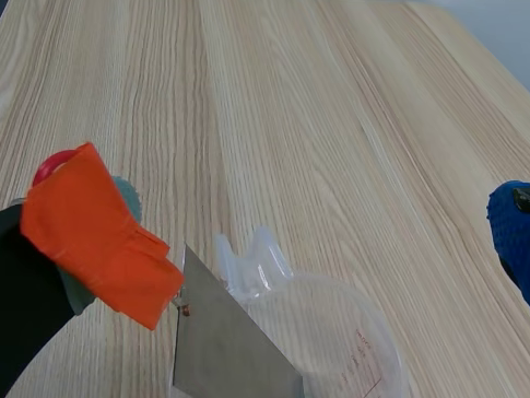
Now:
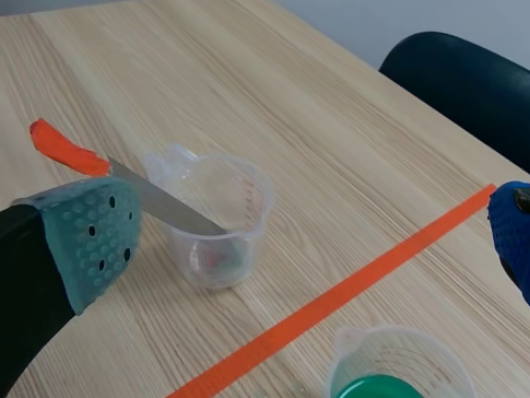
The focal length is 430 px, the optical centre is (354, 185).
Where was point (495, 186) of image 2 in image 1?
out of view
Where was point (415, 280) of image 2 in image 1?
out of view
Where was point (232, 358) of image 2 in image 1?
out of view
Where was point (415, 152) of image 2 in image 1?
out of view
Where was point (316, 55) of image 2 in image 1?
[506, 111]
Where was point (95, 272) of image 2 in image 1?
on the gripper
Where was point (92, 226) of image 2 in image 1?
on the gripper
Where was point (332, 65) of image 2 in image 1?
[526, 131]
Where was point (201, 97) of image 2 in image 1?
[342, 134]
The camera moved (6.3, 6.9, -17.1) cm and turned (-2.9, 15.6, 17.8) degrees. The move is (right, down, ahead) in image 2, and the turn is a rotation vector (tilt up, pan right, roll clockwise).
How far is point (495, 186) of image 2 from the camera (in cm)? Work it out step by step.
In image 1: out of view, so can't triangulate
Depth ≈ 53.5 cm
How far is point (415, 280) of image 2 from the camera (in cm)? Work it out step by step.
In image 1: out of view, so can't triangulate
Depth ≈ 41.3 cm
